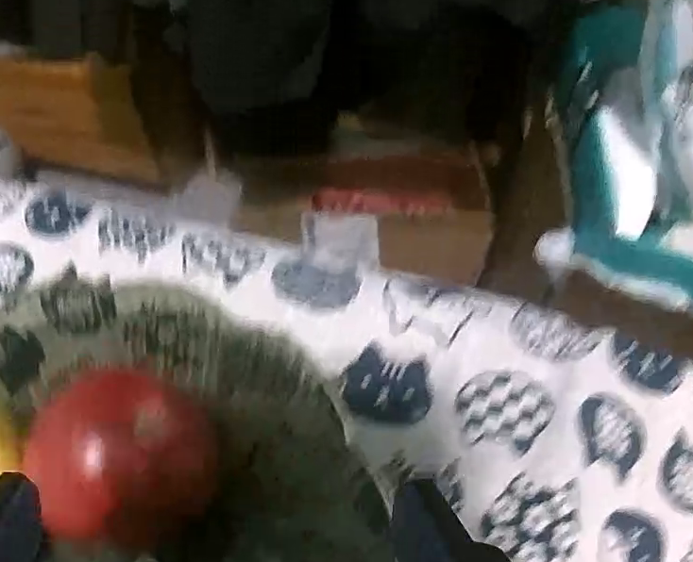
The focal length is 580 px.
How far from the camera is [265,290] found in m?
0.261

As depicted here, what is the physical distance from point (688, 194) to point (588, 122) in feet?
0.312

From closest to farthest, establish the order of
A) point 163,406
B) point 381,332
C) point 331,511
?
point 163,406 → point 331,511 → point 381,332

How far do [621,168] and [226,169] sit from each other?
0.557 metres

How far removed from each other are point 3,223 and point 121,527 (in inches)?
7.81

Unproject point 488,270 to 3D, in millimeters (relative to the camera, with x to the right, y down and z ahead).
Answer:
(149, -13, 599)

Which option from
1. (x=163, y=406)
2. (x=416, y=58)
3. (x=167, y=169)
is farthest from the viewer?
(x=167, y=169)

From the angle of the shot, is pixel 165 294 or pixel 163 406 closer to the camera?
pixel 163 406

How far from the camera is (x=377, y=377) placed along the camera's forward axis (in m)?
0.246

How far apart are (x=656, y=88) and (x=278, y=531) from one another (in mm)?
370

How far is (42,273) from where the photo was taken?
26.8cm

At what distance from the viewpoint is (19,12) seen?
69.5cm

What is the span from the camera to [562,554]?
7.58 inches

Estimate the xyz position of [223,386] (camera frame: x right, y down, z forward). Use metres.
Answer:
(-0.053, 0.046, 0.247)

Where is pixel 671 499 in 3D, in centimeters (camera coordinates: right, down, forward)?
(14.7, 8.7, 21.3)

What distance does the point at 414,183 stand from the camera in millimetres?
655

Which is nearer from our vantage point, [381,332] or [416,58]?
[381,332]

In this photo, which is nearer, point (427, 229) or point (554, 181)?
point (554, 181)

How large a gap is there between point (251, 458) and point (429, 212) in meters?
0.394

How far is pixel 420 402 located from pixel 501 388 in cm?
3.5

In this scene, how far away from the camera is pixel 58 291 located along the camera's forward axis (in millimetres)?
262

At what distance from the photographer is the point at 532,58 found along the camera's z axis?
43.3 cm

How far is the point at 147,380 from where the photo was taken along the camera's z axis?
0.193 m
